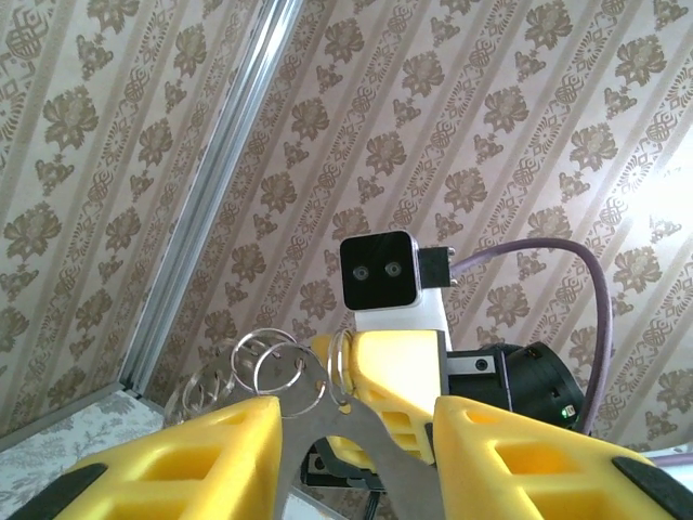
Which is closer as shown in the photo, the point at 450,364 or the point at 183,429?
the point at 183,429

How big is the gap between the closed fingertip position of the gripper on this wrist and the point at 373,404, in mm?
45

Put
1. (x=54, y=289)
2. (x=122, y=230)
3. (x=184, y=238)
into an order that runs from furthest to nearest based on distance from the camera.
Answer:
(x=184, y=238) → (x=122, y=230) → (x=54, y=289)

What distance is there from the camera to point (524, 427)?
74mm

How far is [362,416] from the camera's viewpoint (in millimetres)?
136

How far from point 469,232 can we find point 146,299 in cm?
57.4

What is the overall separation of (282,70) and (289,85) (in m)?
0.027

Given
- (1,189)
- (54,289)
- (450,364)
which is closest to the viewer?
(450,364)

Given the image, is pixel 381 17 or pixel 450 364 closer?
pixel 450 364

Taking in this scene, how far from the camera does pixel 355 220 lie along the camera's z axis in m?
0.706

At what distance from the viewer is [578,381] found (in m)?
0.660

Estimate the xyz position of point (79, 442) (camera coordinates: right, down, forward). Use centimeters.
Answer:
(-38.7, 26.0, 59.7)

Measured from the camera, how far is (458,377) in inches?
8.14

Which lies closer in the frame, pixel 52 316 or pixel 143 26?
pixel 143 26

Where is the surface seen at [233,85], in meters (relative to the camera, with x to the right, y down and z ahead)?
(-0.193, -0.290, 0.693)

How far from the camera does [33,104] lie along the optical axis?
0.409 meters

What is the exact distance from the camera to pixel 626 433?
651 millimetres

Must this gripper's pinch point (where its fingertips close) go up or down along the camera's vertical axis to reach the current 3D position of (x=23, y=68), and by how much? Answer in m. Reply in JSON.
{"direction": "up", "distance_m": 0.211}

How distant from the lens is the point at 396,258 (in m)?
0.228

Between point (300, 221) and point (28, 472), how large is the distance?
502 millimetres

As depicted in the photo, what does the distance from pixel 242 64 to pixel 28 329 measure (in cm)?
49.6

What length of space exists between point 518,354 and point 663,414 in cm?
55.2

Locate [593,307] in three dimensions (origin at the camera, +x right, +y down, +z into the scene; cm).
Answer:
(37.6, 7.2, 64.5)

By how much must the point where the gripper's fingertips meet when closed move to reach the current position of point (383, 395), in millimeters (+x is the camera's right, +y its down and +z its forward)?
(9, 9, 41)

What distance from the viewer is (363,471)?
0.164 meters

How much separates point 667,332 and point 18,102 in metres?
0.864

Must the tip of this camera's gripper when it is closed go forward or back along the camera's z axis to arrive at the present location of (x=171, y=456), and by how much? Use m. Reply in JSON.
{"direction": "back", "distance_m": 0.022}
